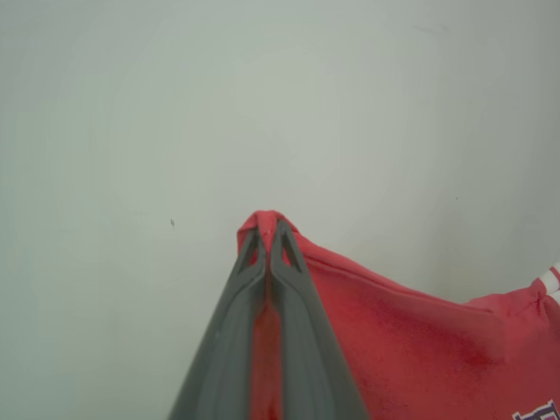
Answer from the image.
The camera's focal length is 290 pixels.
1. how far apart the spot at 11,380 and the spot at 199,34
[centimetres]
Roughly 50.7 centimetres.
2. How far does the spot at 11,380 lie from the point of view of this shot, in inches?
The camera is 11.7 inches from the spot at 11,380.
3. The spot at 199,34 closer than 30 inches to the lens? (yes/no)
yes
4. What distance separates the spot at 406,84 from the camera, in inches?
Depth: 21.9 inches.
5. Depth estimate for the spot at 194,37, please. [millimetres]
Looks like 390 millimetres.
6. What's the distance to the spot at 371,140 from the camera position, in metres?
Looks like 0.507 metres.
